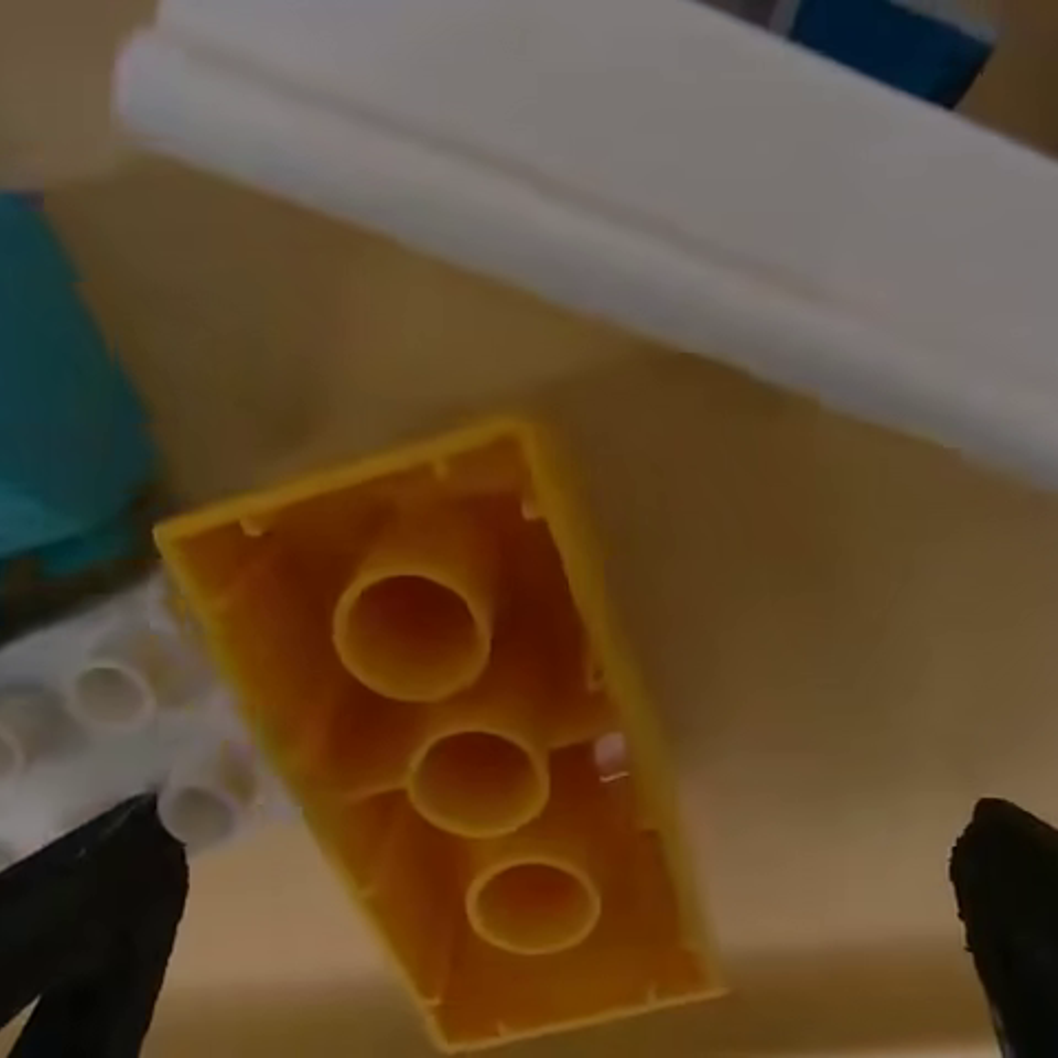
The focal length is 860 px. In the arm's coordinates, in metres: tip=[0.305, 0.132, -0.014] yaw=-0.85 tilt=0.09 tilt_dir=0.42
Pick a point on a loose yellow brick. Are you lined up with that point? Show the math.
Loose yellow brick: pixel (474, 891)
Where the gripper would land: (561, 849)
Error right in the picture ≈ -0.009 m
Error up in the picture ≈ 0.002 m
Picture right, in the arm's axes = (cos(yaw), sin(yaw)) = (cos(-0.85), sin(-0.85)) = (0.660, -0.751)
Picture up, in the arm's axes = (-sin(yaw), cos(yaw)) = (0.751, 0.660)
Move = error right × picture right + error up × picture up = -0.009 × (0.660, -0.751) + 0.002 × (0.751, 0.660) = (-0.004, 0.008) m
Target = tip + move = (0.305, 0.132) + (-0.004, 0.008) = (0.301, 0.140) m
Distance to move = √((-0.004)² + 0.008²) = 0.009 m
Lined up (within 0.02 m)? 0.009 < 0.02, so yes
